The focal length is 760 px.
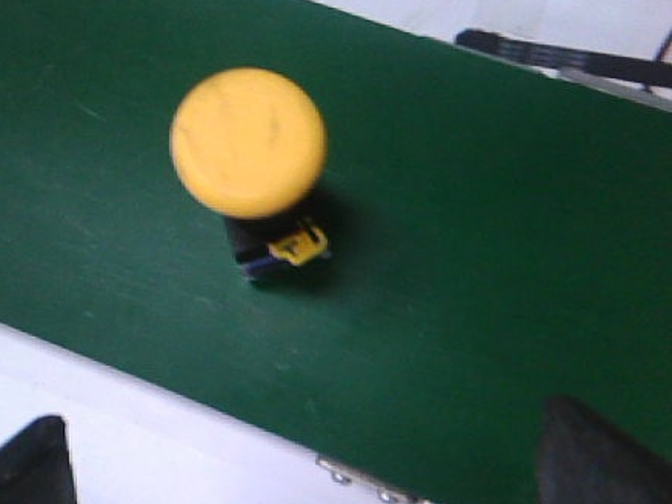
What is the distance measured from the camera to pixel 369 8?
0.354 meters

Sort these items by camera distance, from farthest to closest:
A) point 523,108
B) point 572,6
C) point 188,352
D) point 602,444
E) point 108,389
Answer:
point 572,6
point 108,389
point 523,108
point 188,352
point 602,444

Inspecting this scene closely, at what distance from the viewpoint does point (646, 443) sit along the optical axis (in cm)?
23.6

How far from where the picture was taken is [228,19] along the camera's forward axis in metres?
0.274

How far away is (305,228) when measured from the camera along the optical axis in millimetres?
234

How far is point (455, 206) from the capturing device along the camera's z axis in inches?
10.07

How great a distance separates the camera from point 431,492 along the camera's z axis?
0.757 ft

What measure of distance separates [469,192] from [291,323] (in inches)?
2.93

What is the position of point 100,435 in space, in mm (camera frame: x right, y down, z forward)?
(-96, 75, 303)

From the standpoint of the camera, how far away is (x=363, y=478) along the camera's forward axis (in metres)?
0.235

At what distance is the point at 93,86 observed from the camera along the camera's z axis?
0.267m

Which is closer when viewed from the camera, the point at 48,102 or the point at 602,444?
the point at 602,444

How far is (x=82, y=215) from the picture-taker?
254 millimetres

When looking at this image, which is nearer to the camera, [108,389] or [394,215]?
[394,215]

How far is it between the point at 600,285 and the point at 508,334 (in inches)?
1.34

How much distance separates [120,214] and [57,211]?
2.2cm

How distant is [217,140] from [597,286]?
0.446ft

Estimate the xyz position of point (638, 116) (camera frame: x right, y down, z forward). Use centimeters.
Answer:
(10.2, -4.6, 26.4)

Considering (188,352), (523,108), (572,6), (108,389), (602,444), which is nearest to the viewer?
(602,444)

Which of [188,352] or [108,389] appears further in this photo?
[108,389]

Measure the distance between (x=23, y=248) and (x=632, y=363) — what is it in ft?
0.658

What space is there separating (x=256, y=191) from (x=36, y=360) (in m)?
0.178

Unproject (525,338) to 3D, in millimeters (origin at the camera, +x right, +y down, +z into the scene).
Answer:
(60, 28, 244)
